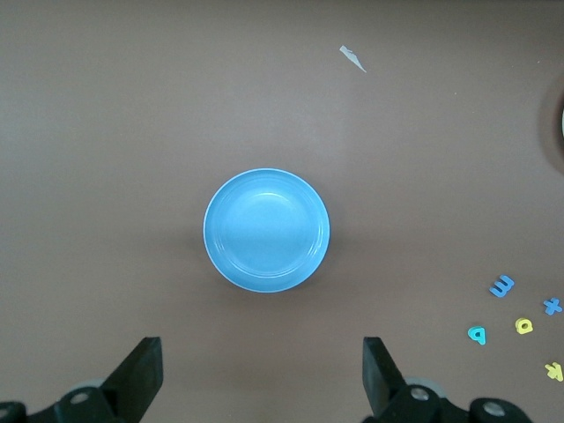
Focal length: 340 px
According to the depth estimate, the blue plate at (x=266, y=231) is 0.55m from the camera.
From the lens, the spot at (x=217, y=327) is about 0.57m away.
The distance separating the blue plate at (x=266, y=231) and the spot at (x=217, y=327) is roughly 0.19m.
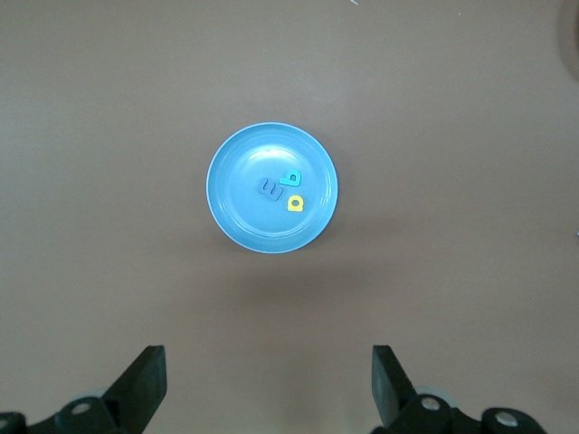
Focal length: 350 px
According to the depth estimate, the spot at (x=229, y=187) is 0.54m from the camera.
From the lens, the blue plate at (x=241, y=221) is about 0.55m away.
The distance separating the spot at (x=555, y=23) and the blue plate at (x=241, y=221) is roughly 0.54m.
